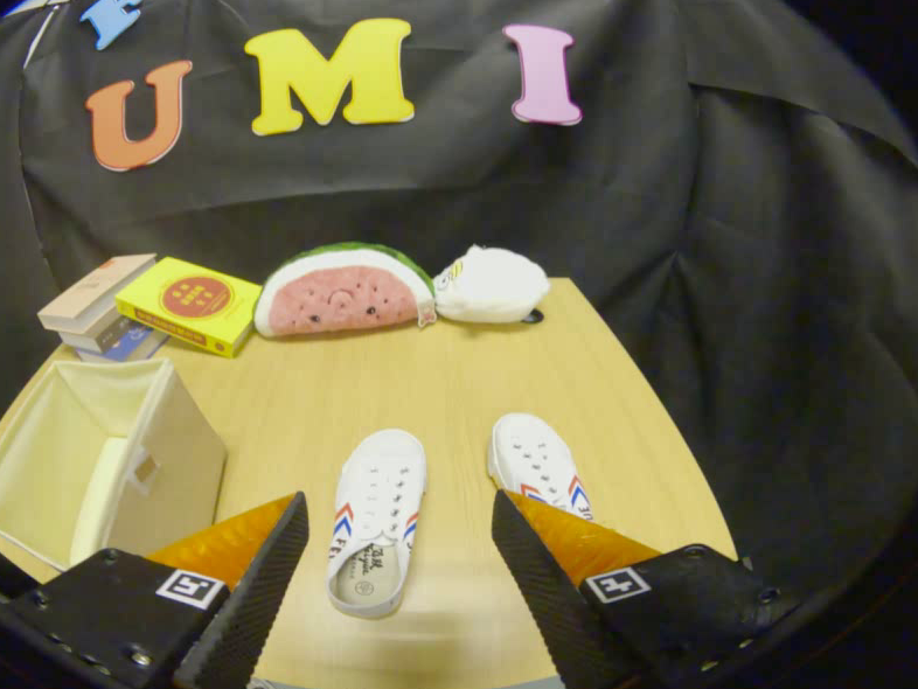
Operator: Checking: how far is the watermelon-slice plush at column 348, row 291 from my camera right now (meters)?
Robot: 0.588
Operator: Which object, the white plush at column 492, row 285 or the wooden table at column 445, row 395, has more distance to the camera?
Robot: white plush
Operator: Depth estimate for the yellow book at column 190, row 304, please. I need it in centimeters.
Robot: 59.1
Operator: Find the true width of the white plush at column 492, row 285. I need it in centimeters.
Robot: 20.0
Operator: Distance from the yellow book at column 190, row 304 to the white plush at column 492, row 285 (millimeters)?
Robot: 524
